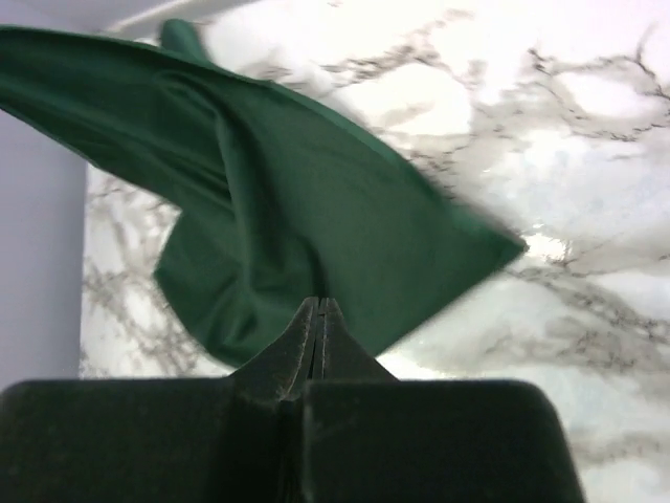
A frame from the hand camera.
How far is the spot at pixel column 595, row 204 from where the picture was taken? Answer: Depth: 8.7 inches.
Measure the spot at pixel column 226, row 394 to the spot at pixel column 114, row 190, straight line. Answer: Somewhere around 25.0 inches.
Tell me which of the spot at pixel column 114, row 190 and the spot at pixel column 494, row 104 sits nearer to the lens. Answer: That's the spot at pixel column 494, row 104.
